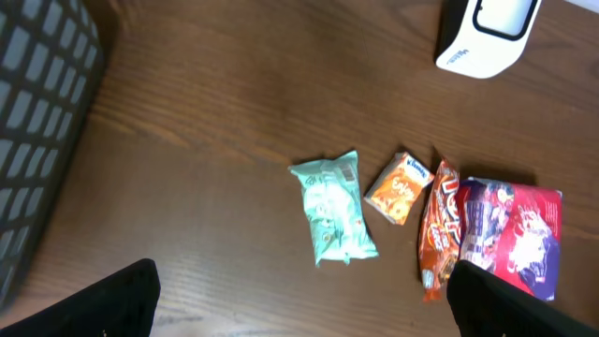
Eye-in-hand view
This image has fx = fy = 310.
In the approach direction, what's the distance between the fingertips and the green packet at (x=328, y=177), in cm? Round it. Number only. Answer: 23
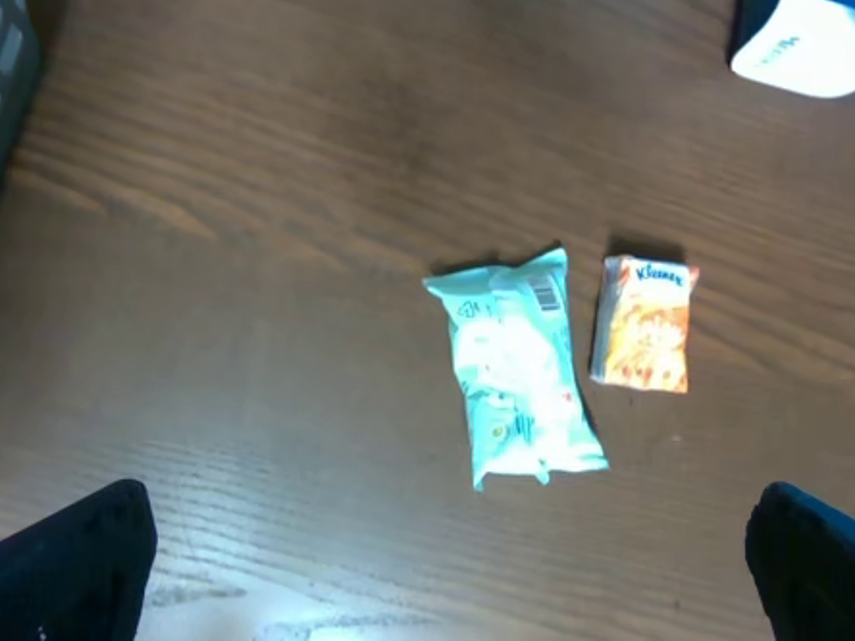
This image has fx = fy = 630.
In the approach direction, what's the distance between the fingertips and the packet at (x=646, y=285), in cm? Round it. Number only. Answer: 24
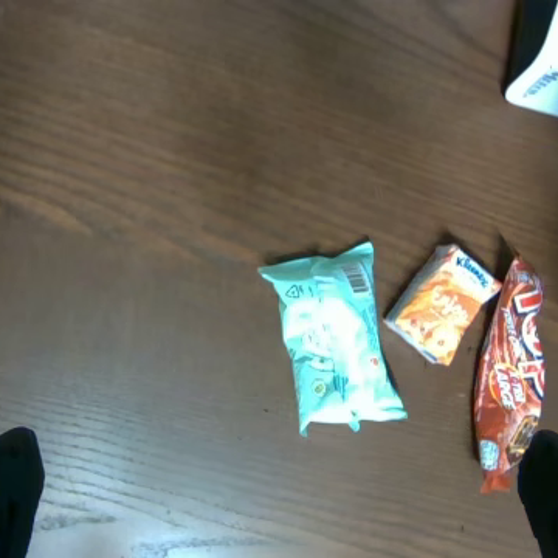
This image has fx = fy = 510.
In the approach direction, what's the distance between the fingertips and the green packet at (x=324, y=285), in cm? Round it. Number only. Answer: 23
